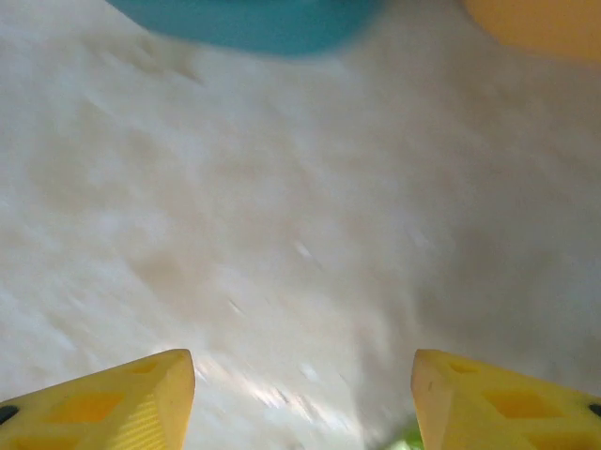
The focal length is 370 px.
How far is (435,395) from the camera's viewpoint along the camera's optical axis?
0.079m

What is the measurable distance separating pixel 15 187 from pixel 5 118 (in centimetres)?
4.3

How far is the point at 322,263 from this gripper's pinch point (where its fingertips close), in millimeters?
81

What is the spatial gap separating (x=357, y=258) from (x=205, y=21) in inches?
4.64

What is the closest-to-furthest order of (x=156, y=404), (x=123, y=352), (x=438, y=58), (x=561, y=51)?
1. (x=156, y=404)
2. (x=561, y=51)
3. (x=438, y=58)
4. (x=123, y=352)

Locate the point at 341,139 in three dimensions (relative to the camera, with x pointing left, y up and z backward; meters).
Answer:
(-0.019, 0.042, -0.174)

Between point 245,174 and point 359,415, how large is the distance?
0.407ft

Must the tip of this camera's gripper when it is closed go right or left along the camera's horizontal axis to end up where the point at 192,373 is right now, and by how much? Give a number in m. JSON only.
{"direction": "left", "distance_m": 0.028}

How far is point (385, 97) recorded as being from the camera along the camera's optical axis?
0.170 metres

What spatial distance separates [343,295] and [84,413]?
11.6 cm

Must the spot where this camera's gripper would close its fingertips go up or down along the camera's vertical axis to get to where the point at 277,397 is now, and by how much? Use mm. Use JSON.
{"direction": "down", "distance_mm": 44}

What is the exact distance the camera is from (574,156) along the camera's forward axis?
5.96 inches

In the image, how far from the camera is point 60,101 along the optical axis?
21.1 cm

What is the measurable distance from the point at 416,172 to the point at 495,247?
0.151ft

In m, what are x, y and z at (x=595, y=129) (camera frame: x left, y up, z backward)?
(-0.121, 0.041, -0.150)

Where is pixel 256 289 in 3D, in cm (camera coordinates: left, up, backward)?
(2.1, -2.9, -17.8)

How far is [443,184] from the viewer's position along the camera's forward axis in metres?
0.162

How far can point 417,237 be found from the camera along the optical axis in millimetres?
163

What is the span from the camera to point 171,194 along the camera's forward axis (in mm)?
191

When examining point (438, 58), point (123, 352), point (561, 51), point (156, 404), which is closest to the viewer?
point (156, 404)

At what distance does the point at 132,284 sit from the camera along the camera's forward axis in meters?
0.193

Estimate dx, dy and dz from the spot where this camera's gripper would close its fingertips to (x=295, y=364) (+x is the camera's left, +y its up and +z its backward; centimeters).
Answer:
(0.3, -2.8, -7.8)

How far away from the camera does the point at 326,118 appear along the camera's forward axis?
0.577 feet

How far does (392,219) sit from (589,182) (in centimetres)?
8.0

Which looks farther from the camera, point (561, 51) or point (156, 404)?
point (561, 51)

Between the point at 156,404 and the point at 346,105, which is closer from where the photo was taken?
the point at 156,404

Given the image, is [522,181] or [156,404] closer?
[156,404]
